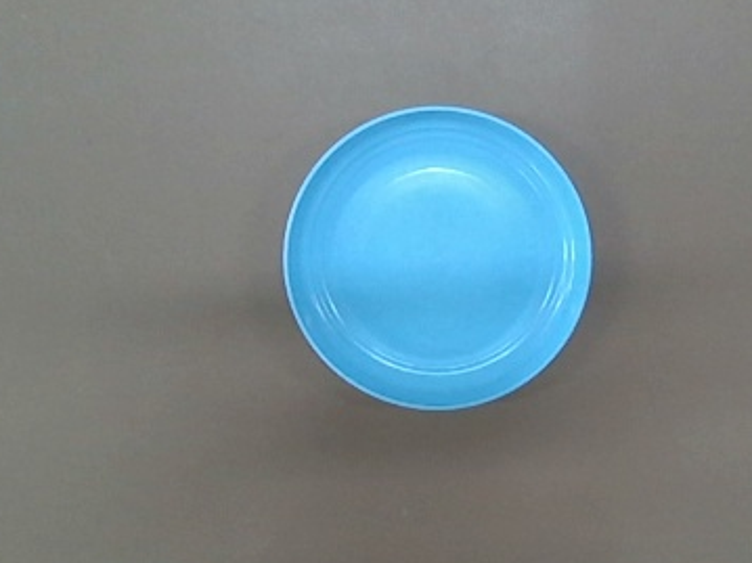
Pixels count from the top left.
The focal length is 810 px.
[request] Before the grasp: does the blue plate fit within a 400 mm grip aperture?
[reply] yes
